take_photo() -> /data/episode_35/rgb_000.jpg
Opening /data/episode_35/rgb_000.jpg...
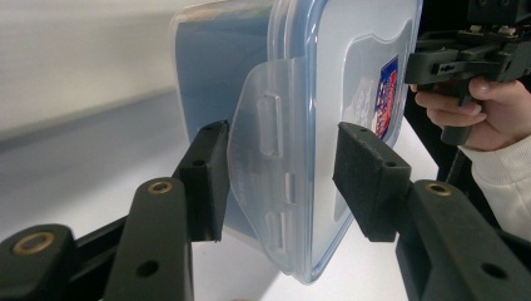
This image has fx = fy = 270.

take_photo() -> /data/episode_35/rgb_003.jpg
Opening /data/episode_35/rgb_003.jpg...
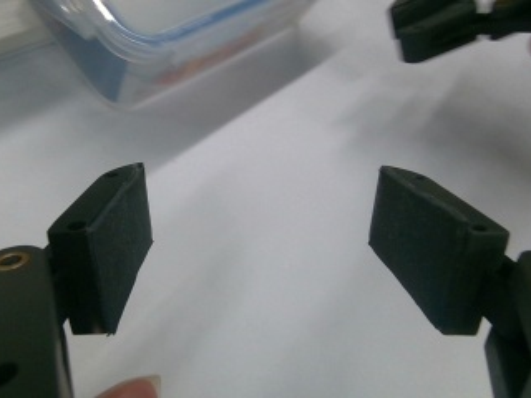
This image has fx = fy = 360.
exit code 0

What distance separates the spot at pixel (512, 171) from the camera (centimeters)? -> 28.1
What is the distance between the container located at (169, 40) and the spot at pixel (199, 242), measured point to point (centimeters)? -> 9.6
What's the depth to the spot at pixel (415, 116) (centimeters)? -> 27.8
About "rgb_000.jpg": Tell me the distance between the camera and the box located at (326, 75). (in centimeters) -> 10.9
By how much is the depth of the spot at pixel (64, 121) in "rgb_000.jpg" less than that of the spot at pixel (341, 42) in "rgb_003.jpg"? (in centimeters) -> 14.9
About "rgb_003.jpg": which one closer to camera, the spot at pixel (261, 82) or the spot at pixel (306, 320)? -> spot at pixel (306, 320)
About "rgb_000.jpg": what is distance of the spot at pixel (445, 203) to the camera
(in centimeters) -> 6.6
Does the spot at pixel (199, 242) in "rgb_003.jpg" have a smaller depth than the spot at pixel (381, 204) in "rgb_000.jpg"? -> Nope
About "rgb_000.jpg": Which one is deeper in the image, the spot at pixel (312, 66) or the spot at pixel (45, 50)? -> spot at pixel (45, 50)
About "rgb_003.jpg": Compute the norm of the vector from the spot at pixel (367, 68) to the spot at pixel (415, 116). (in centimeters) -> 5.3
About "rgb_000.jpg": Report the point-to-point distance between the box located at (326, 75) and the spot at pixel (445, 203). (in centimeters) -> 6.4
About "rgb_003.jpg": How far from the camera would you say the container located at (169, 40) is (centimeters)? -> 16.3
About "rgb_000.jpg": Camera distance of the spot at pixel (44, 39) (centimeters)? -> 14.8
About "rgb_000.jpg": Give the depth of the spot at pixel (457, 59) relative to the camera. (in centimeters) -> 21.0
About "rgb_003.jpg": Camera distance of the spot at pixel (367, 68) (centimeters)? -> 28.9
